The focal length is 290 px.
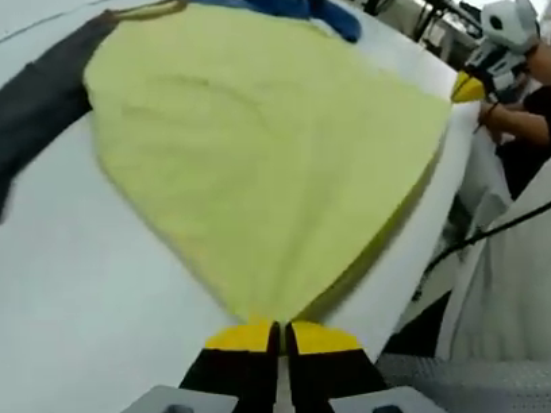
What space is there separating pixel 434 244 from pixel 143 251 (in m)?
0.202

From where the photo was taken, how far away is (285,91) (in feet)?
0.816

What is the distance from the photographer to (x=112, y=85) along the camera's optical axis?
0.201 m

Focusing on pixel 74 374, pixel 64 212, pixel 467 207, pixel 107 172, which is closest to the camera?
pixel 74 374

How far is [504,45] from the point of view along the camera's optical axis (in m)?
0.249

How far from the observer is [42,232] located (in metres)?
0.130

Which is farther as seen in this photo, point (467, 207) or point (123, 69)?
point (467, 207)

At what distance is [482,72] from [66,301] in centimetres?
46.9

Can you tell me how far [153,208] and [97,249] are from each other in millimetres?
41

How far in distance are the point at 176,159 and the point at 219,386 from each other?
144 mm

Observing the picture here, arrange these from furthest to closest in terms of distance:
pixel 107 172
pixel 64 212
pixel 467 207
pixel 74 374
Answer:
pixel 467 207
pixel 107 172
pixel 64 212
pixel 74 374

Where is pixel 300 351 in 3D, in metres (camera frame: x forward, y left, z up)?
(0.086, -0.008, -0.048)

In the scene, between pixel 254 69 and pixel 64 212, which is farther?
pixel 254 69

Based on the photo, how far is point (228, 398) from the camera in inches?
2.35

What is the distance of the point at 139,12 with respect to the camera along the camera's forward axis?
0.290 m

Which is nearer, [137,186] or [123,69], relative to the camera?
[137,186]

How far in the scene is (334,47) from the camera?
340 mm

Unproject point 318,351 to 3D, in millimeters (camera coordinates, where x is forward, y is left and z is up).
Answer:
(85, -14, -48)

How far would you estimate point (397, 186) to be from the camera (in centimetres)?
21.1

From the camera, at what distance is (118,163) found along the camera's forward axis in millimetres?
167

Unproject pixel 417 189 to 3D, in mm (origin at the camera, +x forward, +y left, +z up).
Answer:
(226, -122, 14)

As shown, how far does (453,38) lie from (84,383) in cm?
236.2

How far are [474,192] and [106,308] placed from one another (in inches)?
34.40
